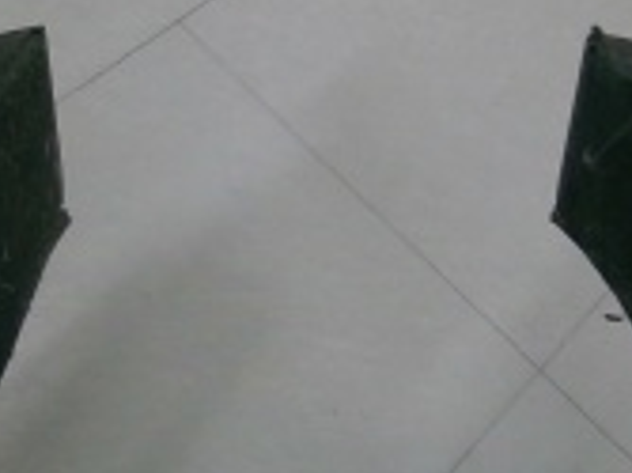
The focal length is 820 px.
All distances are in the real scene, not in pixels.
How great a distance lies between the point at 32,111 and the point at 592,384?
0.332ft

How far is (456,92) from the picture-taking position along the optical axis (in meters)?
0.16

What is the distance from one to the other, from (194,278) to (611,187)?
69 millimetres

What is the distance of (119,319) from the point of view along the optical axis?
13.4cm

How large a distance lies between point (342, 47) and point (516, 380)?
2.77 inches

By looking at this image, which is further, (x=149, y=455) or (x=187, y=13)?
(x=187, y=13)

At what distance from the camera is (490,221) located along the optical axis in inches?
6.01

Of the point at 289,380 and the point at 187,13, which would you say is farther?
the point at 187,13

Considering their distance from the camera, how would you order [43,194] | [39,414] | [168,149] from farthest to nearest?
[168,149]
[39,414]
[43,194]

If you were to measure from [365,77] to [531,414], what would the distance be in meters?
0.07

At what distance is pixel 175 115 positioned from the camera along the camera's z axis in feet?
0.49

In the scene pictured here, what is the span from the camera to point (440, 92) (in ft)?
0.53

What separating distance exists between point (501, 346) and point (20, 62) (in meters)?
0.09

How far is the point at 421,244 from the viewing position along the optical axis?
0.15m

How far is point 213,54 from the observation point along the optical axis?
0.16 m

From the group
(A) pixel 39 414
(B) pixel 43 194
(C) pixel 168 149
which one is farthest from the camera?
(C) pixel 168 149

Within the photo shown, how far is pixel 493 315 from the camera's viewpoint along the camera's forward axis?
0.15 meters

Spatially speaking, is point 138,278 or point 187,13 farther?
point 187,13

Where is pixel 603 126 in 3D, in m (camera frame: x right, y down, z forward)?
(0.034, -0.013, 0.100)

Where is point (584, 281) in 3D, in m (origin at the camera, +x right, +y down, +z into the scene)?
(0.048, 0.008, 0.151)

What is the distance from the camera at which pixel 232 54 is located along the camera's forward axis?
6.19 inches

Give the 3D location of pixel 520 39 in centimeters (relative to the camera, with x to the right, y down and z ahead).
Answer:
(4.2, -4.1, 17.0)
